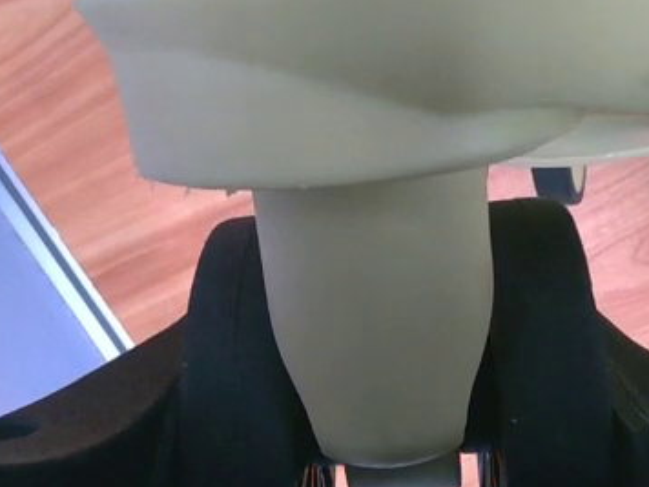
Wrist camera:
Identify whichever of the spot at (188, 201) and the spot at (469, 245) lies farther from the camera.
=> spot at (188, 201)
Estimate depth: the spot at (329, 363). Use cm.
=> 8.7
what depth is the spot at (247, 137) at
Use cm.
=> 7.0
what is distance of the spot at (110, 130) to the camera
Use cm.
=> 34.0
